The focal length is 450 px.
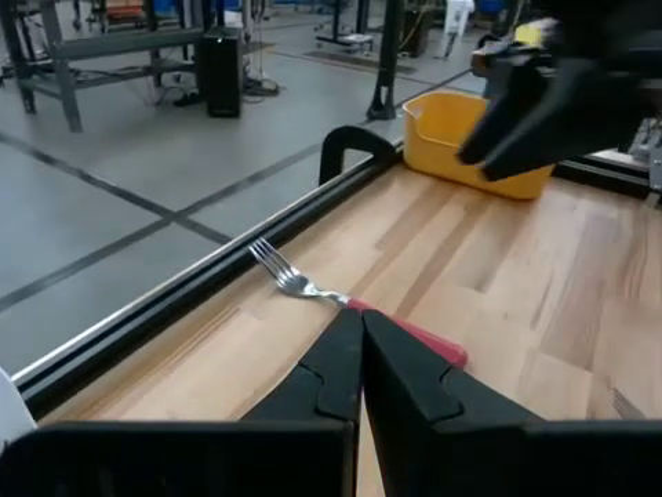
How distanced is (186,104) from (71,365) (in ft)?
12.599

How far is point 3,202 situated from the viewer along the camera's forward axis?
2.214 m

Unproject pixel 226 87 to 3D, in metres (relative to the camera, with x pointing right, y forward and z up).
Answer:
(-0.814, 3.470, 1.251)

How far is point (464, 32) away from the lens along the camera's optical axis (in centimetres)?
608.3

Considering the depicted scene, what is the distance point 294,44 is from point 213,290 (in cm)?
609.7

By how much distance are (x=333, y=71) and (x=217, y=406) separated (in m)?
5.236

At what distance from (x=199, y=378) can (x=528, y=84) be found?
11.65 inches

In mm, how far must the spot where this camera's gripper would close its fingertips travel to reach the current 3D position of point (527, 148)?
204

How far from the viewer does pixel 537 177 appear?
537 mm

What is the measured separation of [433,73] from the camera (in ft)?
16.204

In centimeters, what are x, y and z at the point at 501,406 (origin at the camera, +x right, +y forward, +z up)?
(2.3, 6.1, -2.2)

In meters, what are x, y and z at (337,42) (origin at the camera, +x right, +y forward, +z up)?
(0.077, 5.873, 2.705)

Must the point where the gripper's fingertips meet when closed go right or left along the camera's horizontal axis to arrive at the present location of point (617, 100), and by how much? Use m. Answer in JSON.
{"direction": "right", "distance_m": 0.144}

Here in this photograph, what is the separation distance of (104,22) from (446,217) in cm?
396.0

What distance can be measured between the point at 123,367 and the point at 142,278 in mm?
1627

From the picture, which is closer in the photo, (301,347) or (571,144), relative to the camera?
(571,144)

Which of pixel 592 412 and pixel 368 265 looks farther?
pixel 368 265

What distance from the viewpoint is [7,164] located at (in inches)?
101.64

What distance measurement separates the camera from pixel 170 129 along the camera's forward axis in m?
3.253

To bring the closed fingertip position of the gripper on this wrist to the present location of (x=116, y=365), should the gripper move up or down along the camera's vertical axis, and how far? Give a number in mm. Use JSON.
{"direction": "down", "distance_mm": 58}

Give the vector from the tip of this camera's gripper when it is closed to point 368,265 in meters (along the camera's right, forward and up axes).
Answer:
(0.027, 0.307, 0.004)

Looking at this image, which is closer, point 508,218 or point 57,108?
point 508,218

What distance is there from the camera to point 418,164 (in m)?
0.603

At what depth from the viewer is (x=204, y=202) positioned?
236.3cm

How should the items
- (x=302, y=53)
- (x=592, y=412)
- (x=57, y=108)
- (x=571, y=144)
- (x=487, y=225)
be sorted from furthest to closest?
(x=302, y=53) > (x=57, y=108) > (x=487, y=225) > (x=592, y=412) > (x=571, y=144)

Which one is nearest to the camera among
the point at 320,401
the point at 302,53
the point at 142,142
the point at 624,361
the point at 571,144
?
the point at 320,401

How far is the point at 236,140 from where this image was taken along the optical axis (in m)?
3.163
